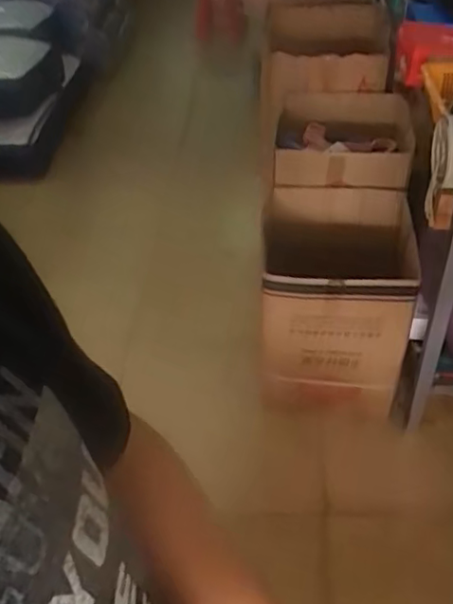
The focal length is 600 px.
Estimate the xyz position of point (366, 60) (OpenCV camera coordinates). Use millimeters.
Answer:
(436, -754, 1859)

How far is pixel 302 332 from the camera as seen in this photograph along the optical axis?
4.972ft

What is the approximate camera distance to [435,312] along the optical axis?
1.607 m

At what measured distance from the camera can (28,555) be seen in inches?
9.34

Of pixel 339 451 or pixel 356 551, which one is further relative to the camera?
pixel 339 451

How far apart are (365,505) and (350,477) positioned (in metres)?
0.087

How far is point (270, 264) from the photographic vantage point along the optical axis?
1829 mm

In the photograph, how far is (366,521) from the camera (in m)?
1.609

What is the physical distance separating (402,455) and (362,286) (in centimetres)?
58.7

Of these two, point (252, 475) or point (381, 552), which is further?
point (252, 475)

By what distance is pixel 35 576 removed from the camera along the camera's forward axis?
23.9cm

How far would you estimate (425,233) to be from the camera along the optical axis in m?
1.540

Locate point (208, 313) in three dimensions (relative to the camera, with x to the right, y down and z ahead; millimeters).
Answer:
(-64, 39, 2113)

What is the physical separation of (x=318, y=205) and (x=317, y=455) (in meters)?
0.739

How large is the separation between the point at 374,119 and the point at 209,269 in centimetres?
75.2

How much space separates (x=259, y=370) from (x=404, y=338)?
0.537 m

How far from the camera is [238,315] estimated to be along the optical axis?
1990 mm

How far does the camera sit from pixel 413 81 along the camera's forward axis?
5.444ft

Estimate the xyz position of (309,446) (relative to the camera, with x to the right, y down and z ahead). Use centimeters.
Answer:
(24.9, 43.2, 181.5)

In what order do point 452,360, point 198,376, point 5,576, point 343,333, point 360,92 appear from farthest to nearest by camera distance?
point 198,376 > point 360,92 > point 452,360 > point 343,333 > point 5,576

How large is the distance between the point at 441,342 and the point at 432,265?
0.220 meters

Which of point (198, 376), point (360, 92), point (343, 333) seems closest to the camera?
point (343, 333)

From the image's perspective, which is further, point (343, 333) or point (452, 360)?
point (452, 360)
